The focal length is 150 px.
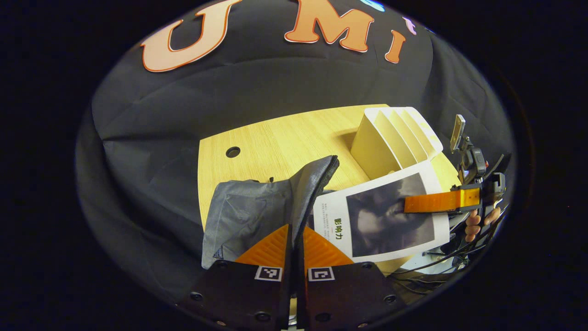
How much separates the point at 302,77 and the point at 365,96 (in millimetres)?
454

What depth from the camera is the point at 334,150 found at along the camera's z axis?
0.530m

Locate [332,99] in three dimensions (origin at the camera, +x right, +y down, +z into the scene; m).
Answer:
(0.199, -0.387, 0.632)

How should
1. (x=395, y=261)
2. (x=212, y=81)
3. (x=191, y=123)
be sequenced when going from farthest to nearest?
1. (x=191, y=123)
2. (x=212, y=81)
3. (x=395, y=261)

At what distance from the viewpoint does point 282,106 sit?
0.577m

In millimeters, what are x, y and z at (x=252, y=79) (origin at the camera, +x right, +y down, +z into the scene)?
(-136, -349, 405)

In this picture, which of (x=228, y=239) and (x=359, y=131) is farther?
(x=359, y=131)

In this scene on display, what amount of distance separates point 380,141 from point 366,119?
0.090m

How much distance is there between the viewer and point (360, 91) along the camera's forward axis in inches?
24.89

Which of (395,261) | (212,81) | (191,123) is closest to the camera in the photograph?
(395,261)

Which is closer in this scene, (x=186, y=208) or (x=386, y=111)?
(x=386, y=111)

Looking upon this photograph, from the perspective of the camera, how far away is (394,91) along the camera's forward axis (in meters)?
0.592

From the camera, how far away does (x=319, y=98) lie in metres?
0.601

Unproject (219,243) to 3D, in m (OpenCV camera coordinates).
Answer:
(-0.179, 0.209, 0.283)

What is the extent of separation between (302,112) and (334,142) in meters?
0.247

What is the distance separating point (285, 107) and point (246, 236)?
56.9cm

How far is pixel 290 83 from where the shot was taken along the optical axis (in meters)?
0.477

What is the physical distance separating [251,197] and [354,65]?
0.733 meters

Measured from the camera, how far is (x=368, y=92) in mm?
651

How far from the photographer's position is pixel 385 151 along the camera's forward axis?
352 millimetres

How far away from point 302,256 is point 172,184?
74.7 cm

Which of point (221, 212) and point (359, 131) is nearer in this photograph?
point (221, 212)

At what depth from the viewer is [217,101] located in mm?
428
